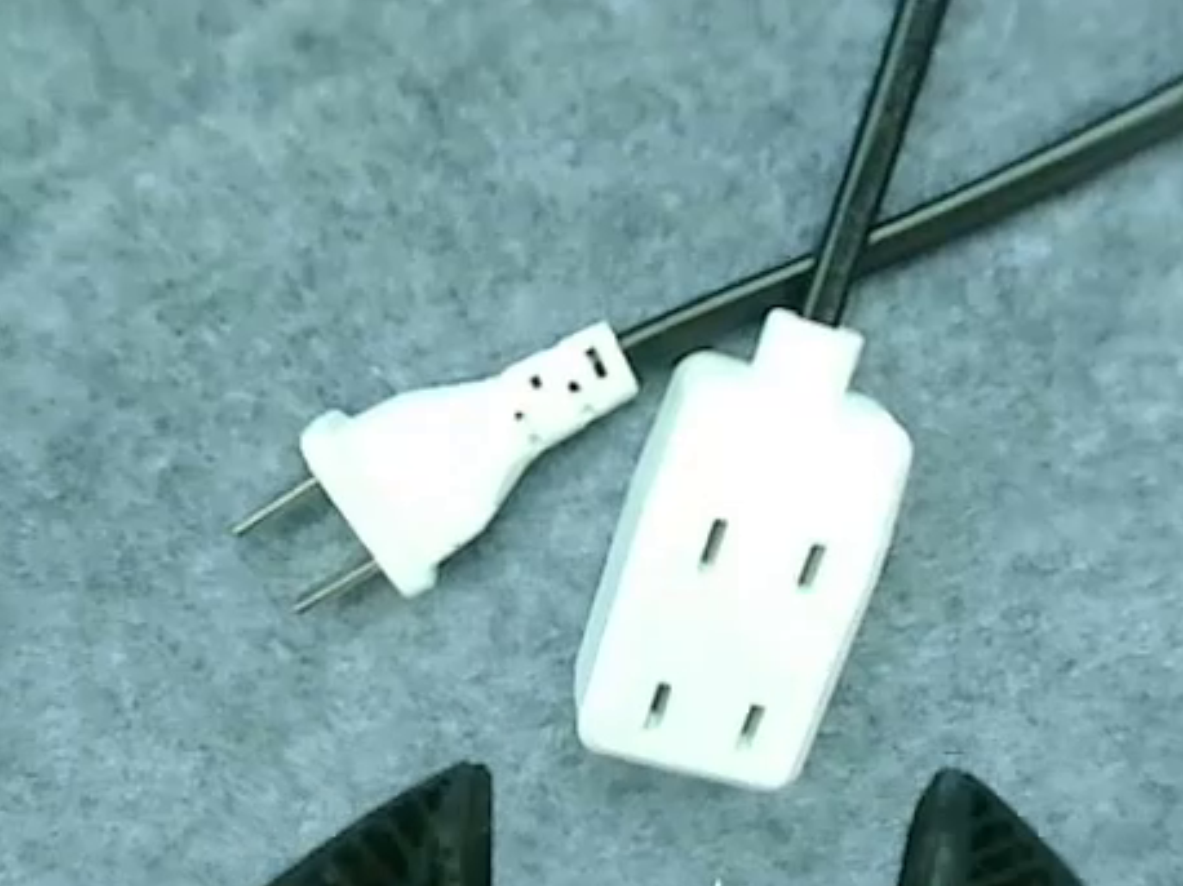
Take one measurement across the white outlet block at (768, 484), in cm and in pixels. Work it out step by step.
Actual size ≈ 5.9 cm
Opposite edges: (678, 770), (819, 327)
Apparent size = √((819 − 678)² + (770 − 327)²) = 465 px
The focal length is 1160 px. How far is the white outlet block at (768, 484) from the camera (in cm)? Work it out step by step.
Distance = focal length × actual size ÷ apparent size = 1160 × 5.9 ÷ 465 = 14.7 cm
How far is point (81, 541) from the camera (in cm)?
16.8
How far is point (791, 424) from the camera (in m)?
0.140
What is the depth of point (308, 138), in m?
0.145
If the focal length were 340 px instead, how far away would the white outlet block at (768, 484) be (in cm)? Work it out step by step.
Distance = focal length × actual size ÷ apparent size = 340 × 5.9 ÷ 465 = 4.3 cm
